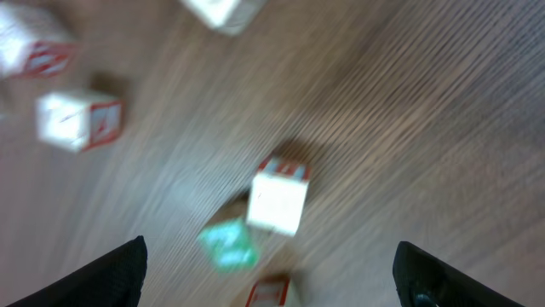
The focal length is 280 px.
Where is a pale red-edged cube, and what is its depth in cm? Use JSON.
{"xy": [273, 293], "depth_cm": 18.8}
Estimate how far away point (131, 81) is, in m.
0.188
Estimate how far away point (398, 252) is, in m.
0.093
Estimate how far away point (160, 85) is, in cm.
18.3
